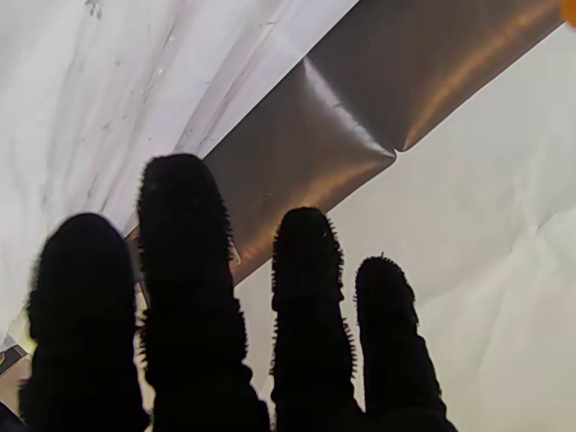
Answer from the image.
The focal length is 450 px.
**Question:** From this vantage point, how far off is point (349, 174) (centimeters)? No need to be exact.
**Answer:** 61 cm.

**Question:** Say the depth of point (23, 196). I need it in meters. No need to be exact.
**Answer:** 0.33 m.

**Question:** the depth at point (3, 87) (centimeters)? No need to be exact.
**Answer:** 22 cm.

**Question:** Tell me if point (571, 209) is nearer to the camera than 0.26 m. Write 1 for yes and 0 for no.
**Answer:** 0

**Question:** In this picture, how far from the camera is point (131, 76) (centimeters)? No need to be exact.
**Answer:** 31 cm.

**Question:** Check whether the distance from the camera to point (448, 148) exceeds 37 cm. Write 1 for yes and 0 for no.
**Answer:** 1

